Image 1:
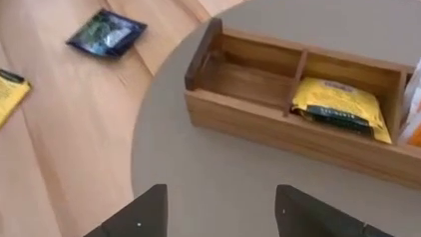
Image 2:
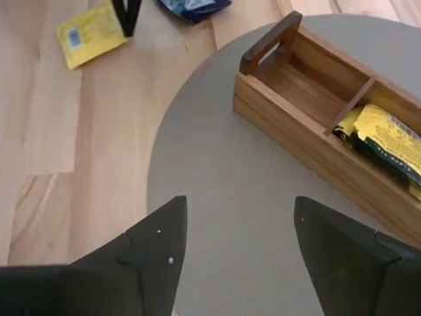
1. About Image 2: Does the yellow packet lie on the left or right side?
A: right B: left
A: right
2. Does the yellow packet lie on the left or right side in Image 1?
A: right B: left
A: right
